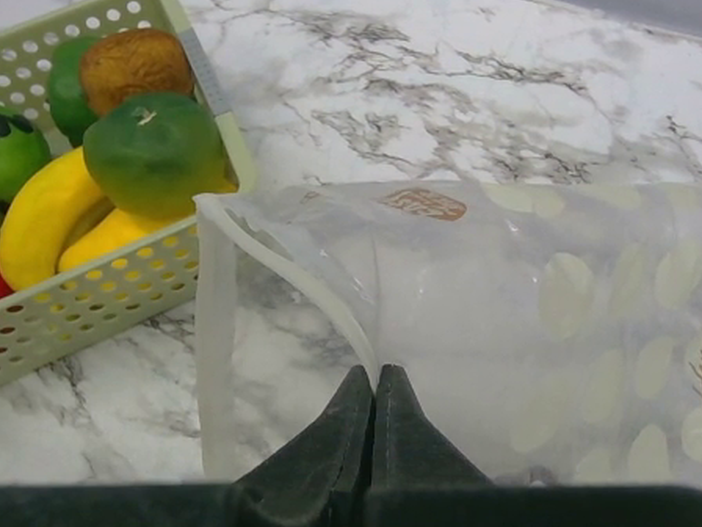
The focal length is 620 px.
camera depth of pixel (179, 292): 40 cm
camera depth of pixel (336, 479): 8 cm
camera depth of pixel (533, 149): 43 cm
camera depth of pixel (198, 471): 36 cm
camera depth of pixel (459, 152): 43 cm
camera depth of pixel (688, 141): 41 cm
